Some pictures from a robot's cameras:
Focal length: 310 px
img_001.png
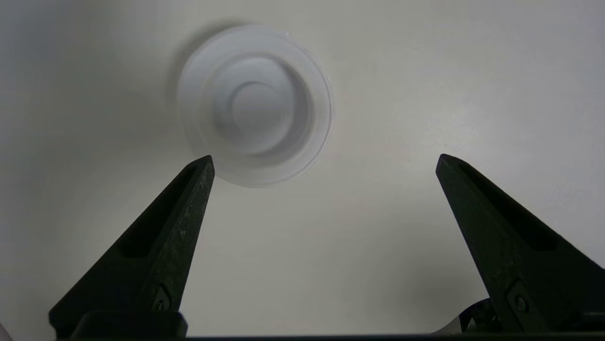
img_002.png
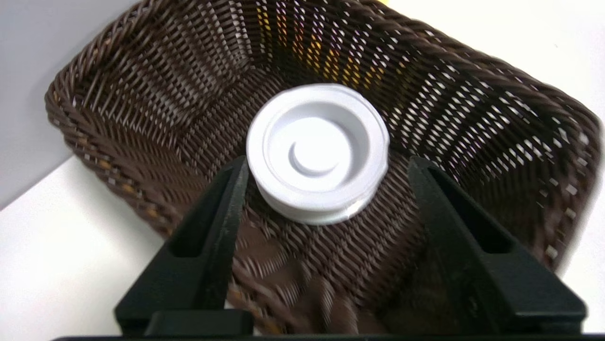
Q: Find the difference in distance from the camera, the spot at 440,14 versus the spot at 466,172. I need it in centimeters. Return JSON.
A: {"answer_cm": 11.6}
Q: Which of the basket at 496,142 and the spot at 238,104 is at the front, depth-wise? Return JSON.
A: {"answer": "basket at 496,142"}
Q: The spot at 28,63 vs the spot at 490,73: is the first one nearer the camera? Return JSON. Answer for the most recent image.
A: {"answer": false}
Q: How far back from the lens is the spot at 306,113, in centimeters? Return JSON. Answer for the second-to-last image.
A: {"answer_cm": 24.4}
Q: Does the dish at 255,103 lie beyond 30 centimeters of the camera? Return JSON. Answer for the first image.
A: {"answer": false}
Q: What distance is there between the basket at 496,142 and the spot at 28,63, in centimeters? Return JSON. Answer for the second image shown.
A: {"answer_cm": 35.8}
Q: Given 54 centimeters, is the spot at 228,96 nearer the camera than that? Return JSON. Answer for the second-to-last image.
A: {"answer": true}
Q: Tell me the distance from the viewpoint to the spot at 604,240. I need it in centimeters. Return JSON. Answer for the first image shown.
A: {"answer_cm": 27.7}
